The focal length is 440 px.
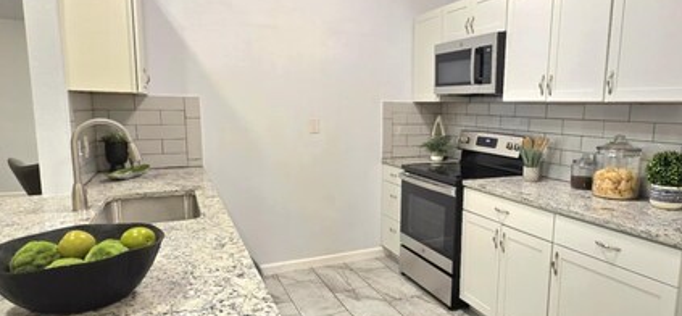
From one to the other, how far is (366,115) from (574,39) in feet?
5.79

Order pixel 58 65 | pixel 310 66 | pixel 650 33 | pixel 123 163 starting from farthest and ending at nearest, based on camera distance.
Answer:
pixel 310 66 → pixel 123 163 → pixel 58 65 → pixel 650 33

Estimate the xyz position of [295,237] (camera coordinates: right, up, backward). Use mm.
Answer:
(-333, -628, -3520)

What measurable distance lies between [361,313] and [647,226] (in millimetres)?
1768

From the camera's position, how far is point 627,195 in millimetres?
1948

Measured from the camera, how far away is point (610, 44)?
1.91 meters

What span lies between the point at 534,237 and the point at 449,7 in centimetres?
181

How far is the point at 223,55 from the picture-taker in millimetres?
3165

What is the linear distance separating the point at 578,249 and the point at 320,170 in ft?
6.92

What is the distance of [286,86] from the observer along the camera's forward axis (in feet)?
10.9

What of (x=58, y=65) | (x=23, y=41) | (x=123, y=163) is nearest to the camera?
(x=58, y=65)

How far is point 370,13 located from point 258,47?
906 millimetres

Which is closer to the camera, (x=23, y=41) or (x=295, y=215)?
(x=295, y=215)

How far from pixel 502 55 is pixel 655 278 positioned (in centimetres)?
155

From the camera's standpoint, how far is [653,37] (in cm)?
172

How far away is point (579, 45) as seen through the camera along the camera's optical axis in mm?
2068

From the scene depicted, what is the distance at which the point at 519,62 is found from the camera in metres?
2.45

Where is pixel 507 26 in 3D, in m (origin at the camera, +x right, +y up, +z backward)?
(1.00, 0.79, -2.54)

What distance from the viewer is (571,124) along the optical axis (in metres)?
2.51

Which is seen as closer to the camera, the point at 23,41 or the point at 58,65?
the point at 58,65

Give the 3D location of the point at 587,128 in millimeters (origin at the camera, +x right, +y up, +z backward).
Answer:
(1442, 174, -2397)

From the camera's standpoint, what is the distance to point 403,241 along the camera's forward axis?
324 cm

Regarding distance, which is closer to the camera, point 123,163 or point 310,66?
point 123,163
